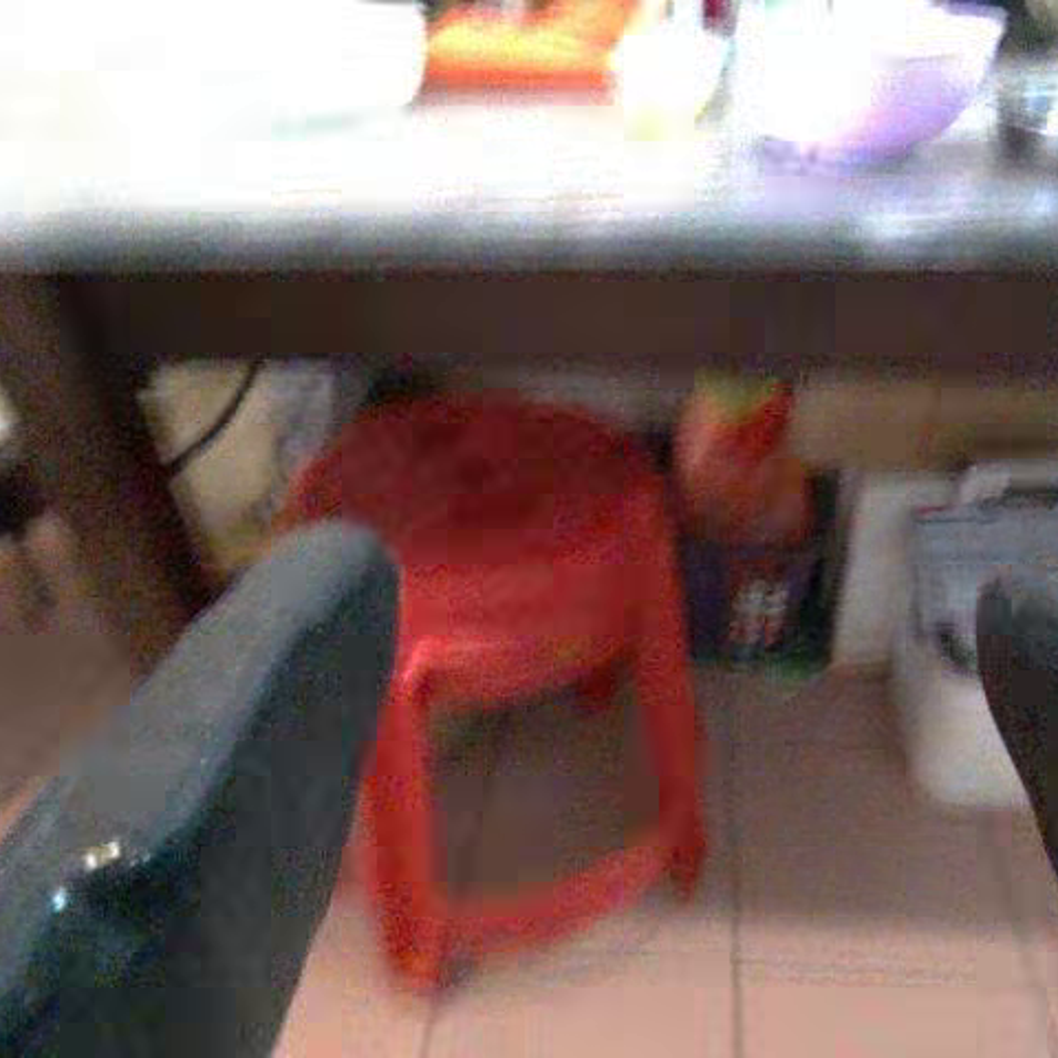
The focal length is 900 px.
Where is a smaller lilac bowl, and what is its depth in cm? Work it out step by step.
Pixel: (836, 93)
Edge pixels: (743, 92), (983, 76)
Apparent size = √((983 - 743)² + (92 - 76)²) = 241 px
Real size ≈ 13.3 cm
Depth = focal length × real size / apparent size = 900 × 13.3 / 241 = 49.7 cm
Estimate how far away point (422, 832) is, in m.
0.719
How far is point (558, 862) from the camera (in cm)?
93.2
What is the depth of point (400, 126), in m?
0.596
